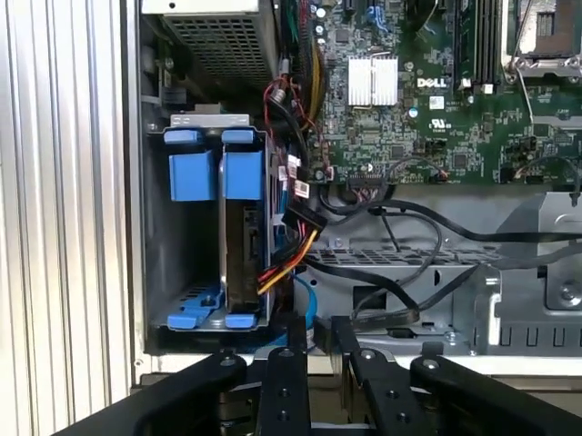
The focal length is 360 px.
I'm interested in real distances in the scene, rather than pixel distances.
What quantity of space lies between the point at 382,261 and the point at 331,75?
0.176 m

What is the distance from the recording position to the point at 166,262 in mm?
239

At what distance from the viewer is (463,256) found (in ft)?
0.983

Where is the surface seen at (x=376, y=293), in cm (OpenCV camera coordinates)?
(6.1, 5.1, 25.6)

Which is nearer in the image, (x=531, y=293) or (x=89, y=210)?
(x=531, y=293)

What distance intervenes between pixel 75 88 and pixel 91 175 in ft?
0.288

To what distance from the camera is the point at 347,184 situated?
33.3cm

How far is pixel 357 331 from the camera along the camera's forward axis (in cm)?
24.6

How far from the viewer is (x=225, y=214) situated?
0.209 meters

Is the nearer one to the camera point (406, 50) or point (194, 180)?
point (194, 180)

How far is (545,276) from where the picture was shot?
0.849 ft

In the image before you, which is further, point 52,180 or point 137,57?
point 52,180

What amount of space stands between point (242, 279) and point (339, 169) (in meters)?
0.168

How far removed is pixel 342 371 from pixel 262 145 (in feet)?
0.446

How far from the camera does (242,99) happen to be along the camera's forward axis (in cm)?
33.2

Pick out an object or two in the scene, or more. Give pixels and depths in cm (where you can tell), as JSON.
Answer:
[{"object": "disk", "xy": [247, 255], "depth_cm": 21.0}, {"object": "blue cable", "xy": [310, 303]}, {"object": "perforated cage", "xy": [400, 255], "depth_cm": 30.6}]

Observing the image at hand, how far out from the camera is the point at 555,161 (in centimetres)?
33.1

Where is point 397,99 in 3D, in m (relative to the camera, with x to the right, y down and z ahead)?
(0.099, -0.114, 0.330)
